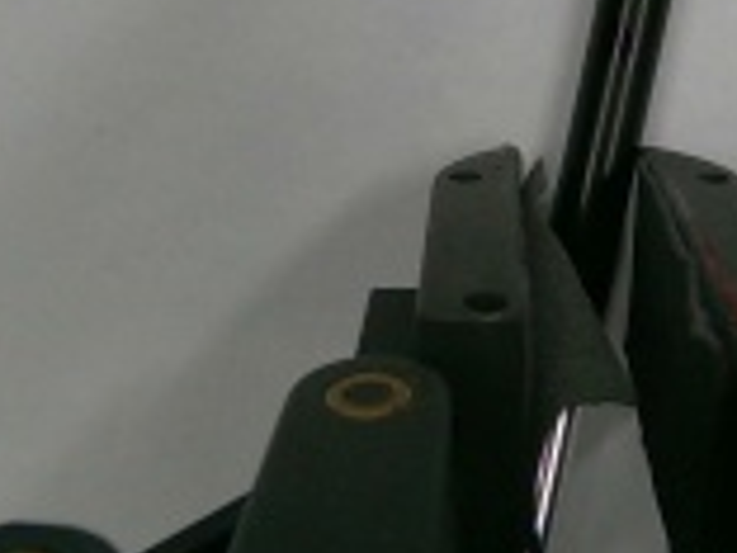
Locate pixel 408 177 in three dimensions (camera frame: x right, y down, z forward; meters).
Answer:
(0.004, -0.010, 0.107)

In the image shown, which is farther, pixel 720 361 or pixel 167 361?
pixel 167 361

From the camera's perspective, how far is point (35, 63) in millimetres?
109

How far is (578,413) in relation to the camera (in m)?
0.098

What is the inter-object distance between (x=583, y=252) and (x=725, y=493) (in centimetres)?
2.7

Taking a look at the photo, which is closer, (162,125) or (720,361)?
(720,361)

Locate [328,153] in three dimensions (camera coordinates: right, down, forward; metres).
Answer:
(-0.004, -0.013, 0.107)

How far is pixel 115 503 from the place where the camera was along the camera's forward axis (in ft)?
0.377

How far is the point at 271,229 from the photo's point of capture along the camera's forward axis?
10.9 cm

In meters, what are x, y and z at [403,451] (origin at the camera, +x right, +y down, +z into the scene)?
(0.002, 0.011, 0.066)

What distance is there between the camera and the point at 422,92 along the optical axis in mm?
105

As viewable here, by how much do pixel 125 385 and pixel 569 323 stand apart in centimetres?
5.2

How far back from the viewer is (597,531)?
10.9cm

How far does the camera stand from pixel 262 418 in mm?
112

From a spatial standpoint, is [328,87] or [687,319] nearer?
[687,319]

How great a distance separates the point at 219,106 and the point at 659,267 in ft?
0.162

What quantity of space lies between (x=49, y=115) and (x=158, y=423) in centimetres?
3.4

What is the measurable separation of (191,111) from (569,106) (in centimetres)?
3.9

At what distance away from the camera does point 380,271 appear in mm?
108

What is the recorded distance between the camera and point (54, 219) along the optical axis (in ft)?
0.365

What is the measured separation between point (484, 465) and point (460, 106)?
4.3 centimetres
